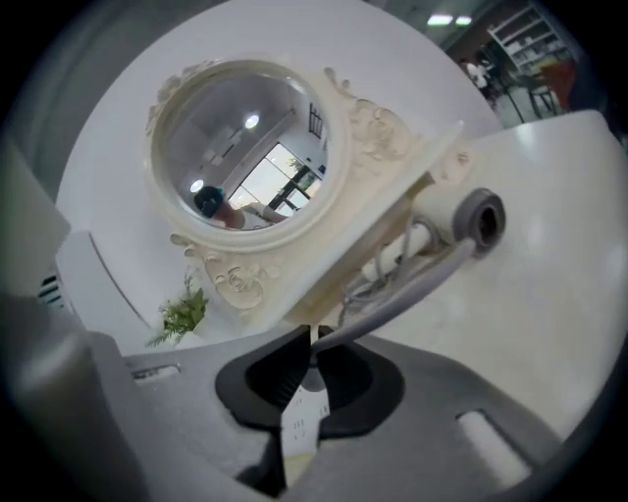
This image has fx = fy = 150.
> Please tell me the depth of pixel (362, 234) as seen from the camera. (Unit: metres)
0.24 metres.
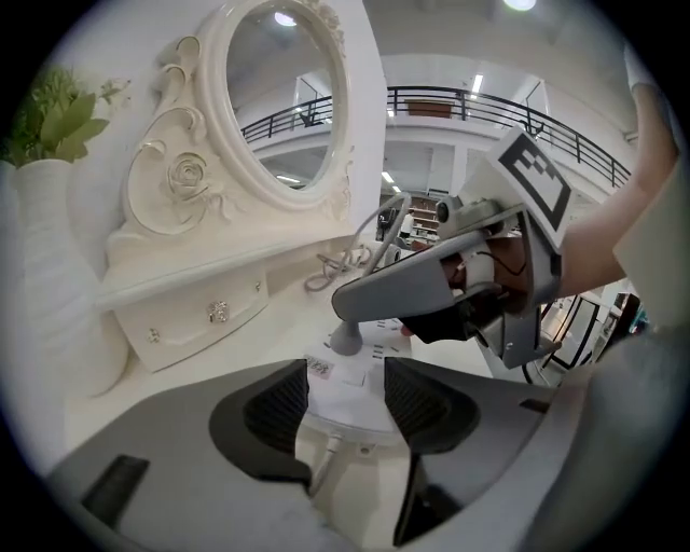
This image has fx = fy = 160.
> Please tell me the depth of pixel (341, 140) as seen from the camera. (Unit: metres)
0.48 metres.
